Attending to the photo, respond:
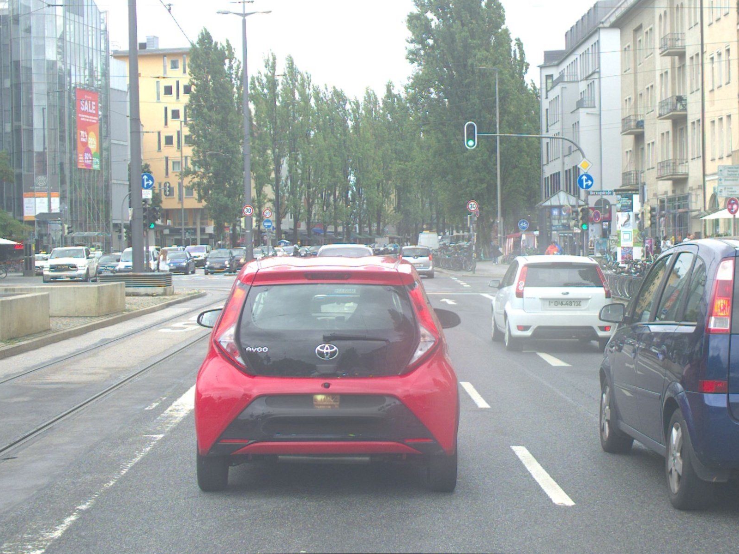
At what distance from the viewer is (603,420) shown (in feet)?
46.3

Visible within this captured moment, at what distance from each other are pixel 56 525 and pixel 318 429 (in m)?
1.56

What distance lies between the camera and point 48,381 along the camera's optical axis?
18057mm

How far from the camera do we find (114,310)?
109ft

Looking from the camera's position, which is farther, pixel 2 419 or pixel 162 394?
pixel 162 394

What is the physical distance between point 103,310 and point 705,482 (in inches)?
992

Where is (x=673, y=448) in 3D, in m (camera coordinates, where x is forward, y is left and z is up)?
(9.63, -1.85, -1.03)

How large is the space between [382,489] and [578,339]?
14151mm

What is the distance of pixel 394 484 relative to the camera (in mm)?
9977

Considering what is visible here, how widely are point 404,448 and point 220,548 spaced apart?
1482mm

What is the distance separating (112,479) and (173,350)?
1346 cm

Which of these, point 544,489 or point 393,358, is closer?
point 393,358

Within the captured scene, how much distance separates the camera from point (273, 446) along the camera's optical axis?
902 centimetres

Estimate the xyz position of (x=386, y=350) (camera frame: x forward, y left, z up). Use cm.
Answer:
(912, -10, -42)

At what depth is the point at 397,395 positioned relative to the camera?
905 centimetres

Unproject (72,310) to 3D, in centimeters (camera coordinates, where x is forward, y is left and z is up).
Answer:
(3270, 614, -69)

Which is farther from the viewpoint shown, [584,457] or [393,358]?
[584,457]

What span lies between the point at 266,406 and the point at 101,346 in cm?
1644

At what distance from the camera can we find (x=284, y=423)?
9.09 metres

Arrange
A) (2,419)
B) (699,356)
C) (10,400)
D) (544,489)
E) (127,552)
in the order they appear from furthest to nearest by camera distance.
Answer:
(10,400) > (2,419) > (544,489) > (699,356) > (127,552)

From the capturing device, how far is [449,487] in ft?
30.4

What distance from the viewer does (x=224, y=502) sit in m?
9.22

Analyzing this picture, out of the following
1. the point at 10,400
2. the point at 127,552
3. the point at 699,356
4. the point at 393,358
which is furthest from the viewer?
the point at 10,400
